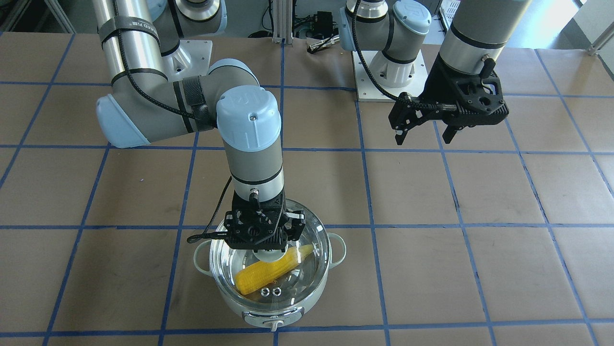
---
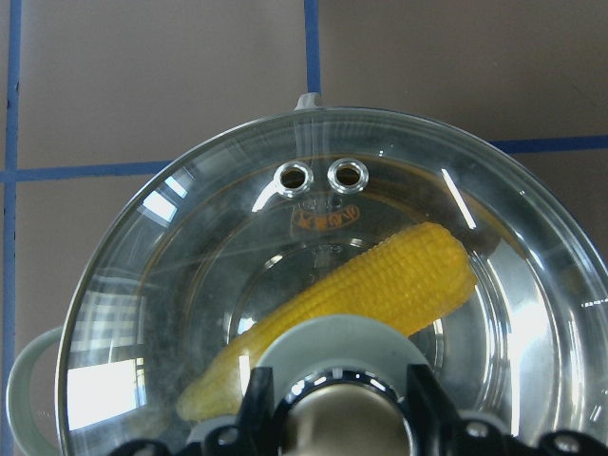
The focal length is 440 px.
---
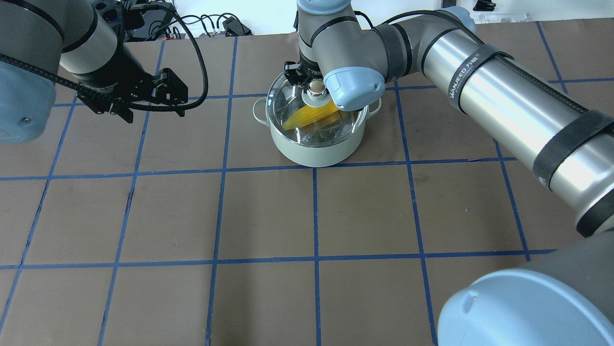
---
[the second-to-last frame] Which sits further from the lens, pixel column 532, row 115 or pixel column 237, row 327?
pixel column 532, row 115

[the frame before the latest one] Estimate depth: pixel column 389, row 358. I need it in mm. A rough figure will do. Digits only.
150

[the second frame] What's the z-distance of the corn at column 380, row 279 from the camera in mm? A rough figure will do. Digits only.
228

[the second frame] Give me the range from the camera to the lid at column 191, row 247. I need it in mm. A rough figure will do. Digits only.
229

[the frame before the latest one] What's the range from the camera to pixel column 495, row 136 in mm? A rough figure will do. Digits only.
320

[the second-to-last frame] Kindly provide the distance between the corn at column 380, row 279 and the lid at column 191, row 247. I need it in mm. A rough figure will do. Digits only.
100

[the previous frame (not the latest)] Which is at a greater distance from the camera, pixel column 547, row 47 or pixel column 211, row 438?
pixel column 547, row 47

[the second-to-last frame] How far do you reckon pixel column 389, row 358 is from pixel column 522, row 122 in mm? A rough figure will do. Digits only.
244

